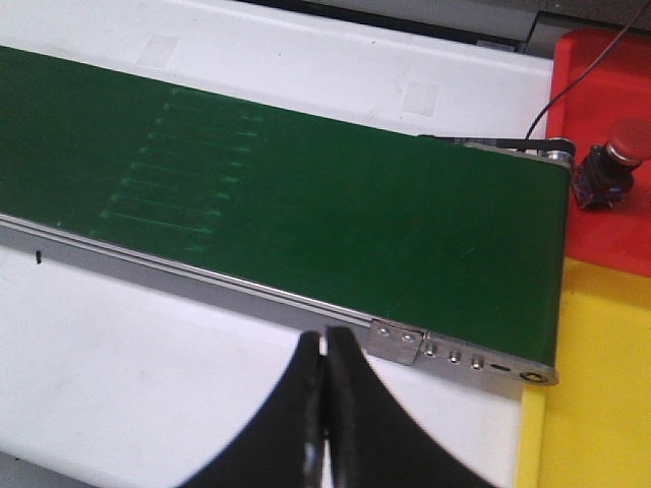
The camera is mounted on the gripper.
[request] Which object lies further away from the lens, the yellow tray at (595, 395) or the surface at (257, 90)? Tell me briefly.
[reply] The surface at (257, 90), I'd say.
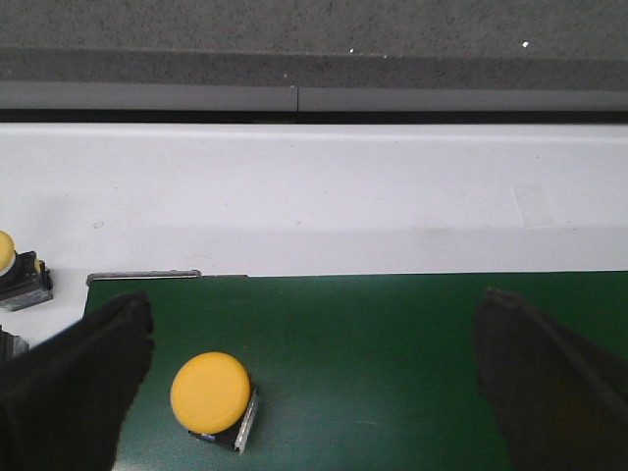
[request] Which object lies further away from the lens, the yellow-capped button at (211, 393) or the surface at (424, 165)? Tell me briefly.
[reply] The surface at (424, 165), I'd say.
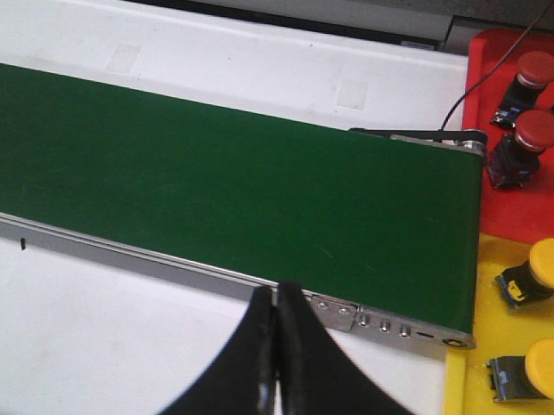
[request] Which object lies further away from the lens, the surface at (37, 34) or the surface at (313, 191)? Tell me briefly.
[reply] The surface at (37, 34), I'd say.
